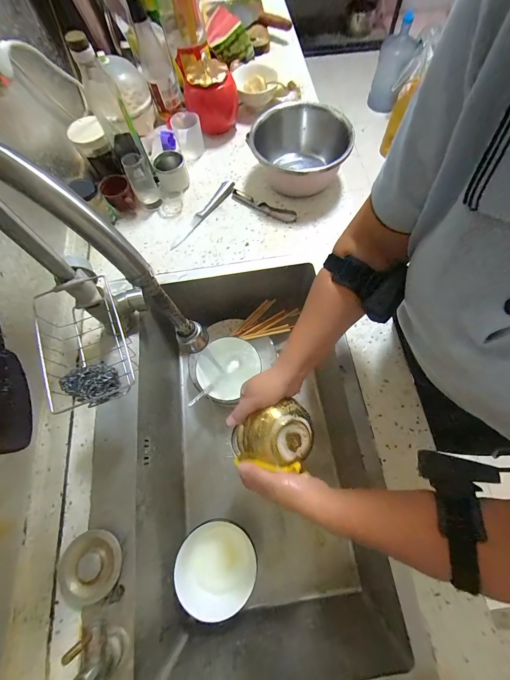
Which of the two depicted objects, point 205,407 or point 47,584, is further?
point 205,407

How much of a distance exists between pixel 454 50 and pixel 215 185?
1.916ft

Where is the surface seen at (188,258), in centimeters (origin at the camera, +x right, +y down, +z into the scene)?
(-13.6, -16.9, 59.7)

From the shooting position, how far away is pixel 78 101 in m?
0.718

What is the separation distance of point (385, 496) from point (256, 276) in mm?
448

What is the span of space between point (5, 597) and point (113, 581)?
118mm

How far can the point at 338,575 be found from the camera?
49.9 cm

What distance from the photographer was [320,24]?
74.42 inches

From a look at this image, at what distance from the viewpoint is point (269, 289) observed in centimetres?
62.2

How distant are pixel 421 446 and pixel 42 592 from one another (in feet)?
1.893

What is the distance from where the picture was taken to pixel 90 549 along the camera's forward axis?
1.278ft

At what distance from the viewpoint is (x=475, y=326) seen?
0.223m

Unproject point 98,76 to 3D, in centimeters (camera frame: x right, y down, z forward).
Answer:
(-26.5, -45.0, 50.7)

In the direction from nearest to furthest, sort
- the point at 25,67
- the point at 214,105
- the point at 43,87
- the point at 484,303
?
the point at 484,303 → the point at 25,67 → the point at 43,87 → the point at 214,105

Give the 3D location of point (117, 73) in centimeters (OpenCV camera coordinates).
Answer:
(-31.7, -62.1, 68.9)

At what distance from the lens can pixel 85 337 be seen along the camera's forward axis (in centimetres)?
53.5

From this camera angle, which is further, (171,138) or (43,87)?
(171,138)

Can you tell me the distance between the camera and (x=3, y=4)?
0.463 meters

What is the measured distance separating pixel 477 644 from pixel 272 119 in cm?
96.0

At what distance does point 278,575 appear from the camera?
1.672ft

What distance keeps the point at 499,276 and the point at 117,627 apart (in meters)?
0.590

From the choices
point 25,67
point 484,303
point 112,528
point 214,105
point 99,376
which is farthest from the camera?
point 214,105

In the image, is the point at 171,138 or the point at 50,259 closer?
the point at 50,259
